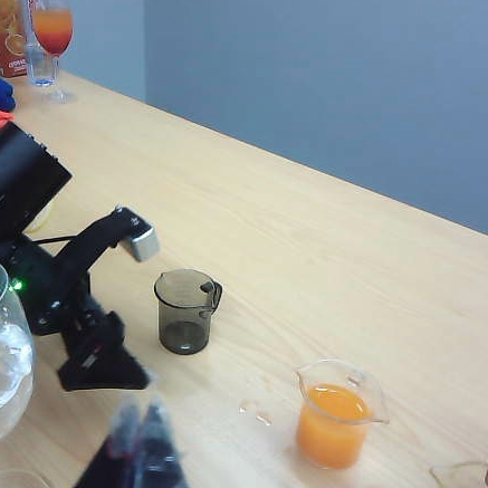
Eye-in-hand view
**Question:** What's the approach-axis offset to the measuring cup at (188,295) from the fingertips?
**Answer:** 316 mm.

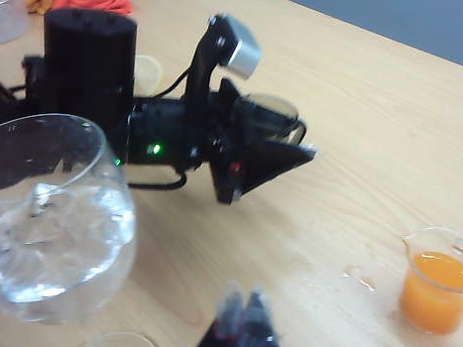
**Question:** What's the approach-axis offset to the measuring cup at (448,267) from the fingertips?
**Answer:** 181 mm.

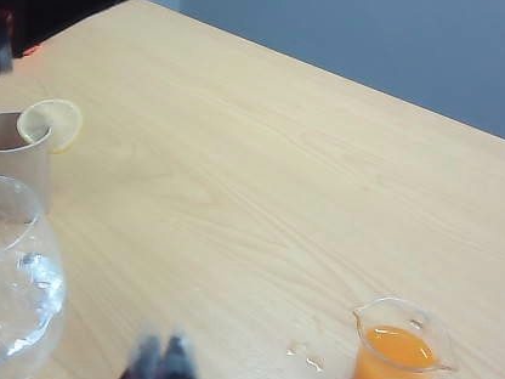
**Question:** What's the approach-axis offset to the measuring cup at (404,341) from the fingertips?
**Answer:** 190 mm.

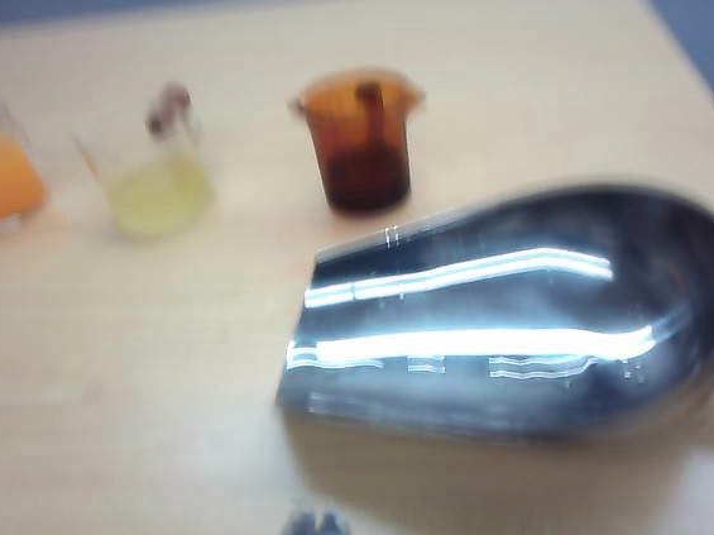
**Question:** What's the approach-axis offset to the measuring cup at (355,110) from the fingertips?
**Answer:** 260 mm.

